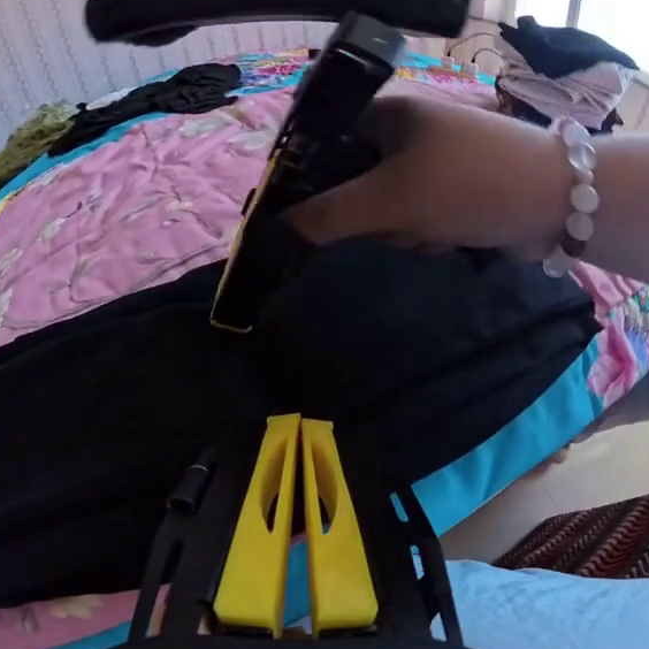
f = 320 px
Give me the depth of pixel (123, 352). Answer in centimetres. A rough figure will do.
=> Approximately 20 cm.
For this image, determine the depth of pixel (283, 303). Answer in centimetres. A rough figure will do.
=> Roughly 23 cm from the viewpoint.
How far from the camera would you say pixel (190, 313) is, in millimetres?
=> 225 mm from the camera.
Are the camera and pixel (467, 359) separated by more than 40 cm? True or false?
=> False
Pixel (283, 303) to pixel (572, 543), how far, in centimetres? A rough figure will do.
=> I'd say 67 cm.
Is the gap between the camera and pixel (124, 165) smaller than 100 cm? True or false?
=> True
